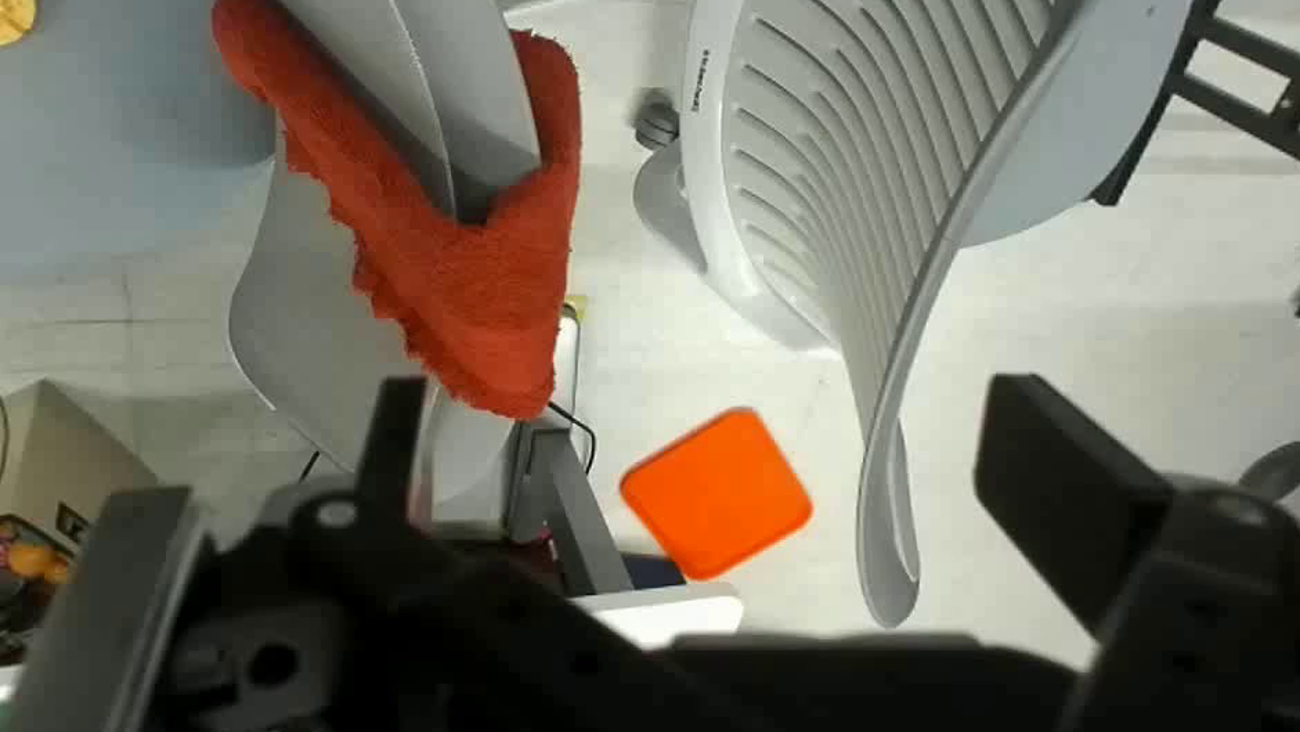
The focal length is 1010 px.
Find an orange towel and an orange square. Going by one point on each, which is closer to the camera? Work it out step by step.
Orange towel: at (466, 281), depth ≈ 50.4 cm
Orange square: at (712, 491), depth ≈ 197.6 cm
Depths: 50.4 < 197.6
Closer to the camera: orange towel
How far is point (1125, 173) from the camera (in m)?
1.705
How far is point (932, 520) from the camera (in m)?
2.235
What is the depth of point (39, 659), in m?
0.087
